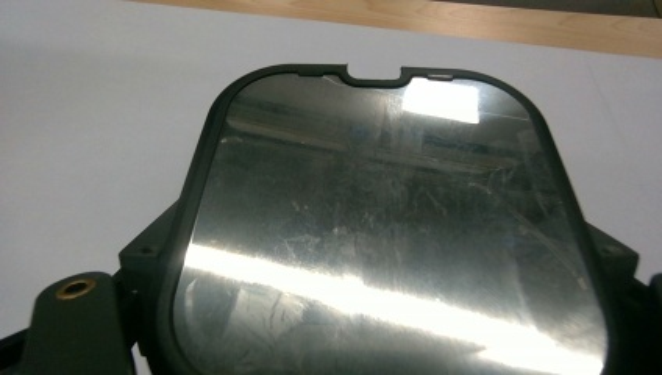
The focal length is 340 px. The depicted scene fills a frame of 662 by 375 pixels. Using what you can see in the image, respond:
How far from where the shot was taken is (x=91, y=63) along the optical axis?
0.845ft

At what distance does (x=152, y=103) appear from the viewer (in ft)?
0.755

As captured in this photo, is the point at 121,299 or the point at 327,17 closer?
the point at 121,299

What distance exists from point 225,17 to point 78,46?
0.388 ft

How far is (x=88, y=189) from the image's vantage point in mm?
195

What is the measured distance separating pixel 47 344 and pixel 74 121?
0.227 metres

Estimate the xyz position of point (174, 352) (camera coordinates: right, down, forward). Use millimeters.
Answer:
(-30, 32, 65)

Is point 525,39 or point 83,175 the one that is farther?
point 525,39

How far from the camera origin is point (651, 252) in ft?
0.521

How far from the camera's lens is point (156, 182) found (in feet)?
0.643

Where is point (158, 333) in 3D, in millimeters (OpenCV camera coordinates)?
(-33, 29, 66)

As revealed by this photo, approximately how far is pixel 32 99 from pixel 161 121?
10.3cm

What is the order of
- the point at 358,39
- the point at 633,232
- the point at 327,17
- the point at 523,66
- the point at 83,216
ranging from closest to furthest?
the point at 633,232 → the point at 83,216 → the point at 523,66 → the point at 358,39 → the point at 327,17

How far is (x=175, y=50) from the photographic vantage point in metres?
0.261

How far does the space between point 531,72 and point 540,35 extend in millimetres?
72

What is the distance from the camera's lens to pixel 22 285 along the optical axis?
166mm

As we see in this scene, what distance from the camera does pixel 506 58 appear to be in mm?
236

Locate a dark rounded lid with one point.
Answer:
(383, 227)
